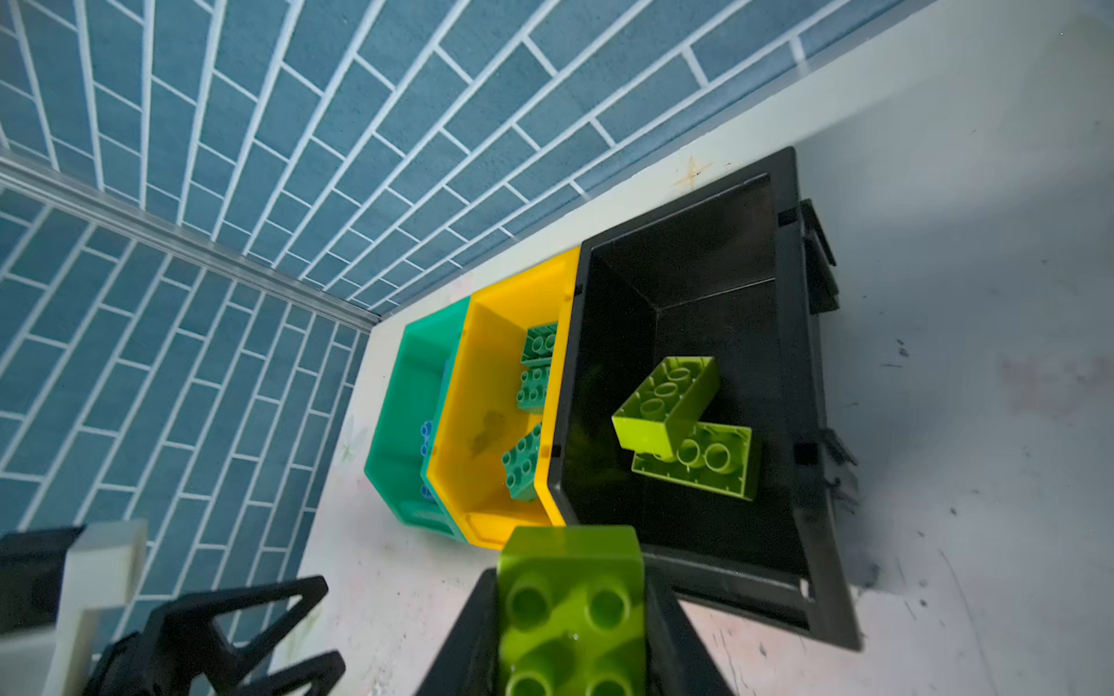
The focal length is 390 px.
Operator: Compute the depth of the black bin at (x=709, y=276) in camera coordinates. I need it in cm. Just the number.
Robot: 25
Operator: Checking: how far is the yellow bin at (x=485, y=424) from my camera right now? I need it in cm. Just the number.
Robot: 31
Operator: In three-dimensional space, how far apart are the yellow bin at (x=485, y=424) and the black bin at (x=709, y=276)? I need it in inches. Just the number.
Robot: 8
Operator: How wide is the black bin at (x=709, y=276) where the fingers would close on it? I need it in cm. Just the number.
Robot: 12
